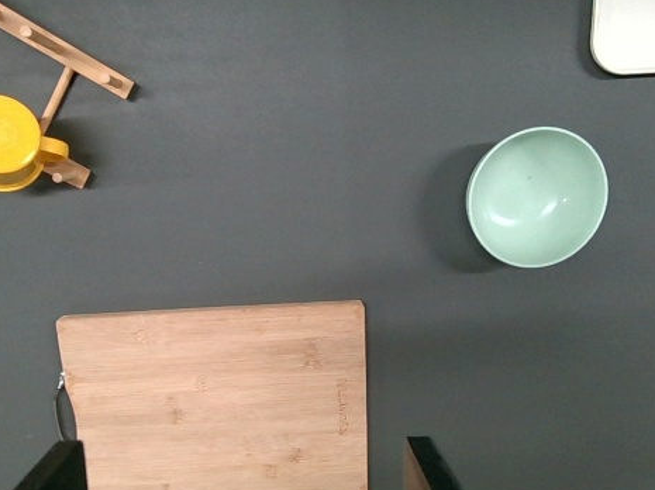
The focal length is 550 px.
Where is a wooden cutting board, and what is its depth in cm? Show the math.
Location: (226, 406)
Endpoints: (75, 414), (365, 400)
Size in pixels = sqrt((365 - 75)^2 + (414 - 400)^2) = 290 px
Real size: about 32.4 cm
Depth = focal length * real size / size in pixels = 550 * 32.4 / 290 = 61.4 cm
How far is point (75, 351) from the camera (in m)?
0.59
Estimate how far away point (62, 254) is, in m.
0.58
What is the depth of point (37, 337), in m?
0.60
